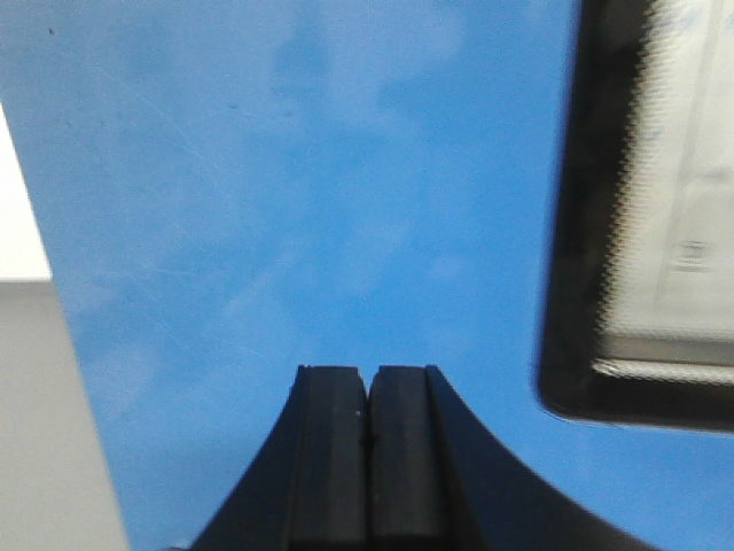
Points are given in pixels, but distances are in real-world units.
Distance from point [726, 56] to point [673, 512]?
19 cm.
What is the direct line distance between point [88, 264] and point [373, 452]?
19 cm.
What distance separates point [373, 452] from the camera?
8 cm.
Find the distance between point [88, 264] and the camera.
23 cm.
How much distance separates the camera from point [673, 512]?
26 cm.
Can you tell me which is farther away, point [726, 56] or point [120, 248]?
Point [120, 248].
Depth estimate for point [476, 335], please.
23 cm.
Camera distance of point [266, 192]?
21 cm.
